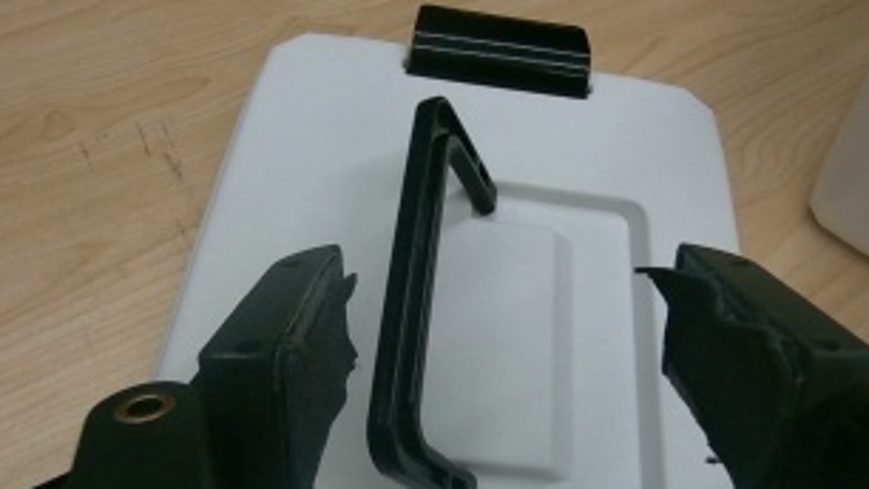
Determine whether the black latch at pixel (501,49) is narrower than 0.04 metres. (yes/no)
Yes.

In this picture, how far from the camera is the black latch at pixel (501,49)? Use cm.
23.1 centimetres.

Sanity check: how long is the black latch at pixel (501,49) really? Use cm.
6.7 centimetres.

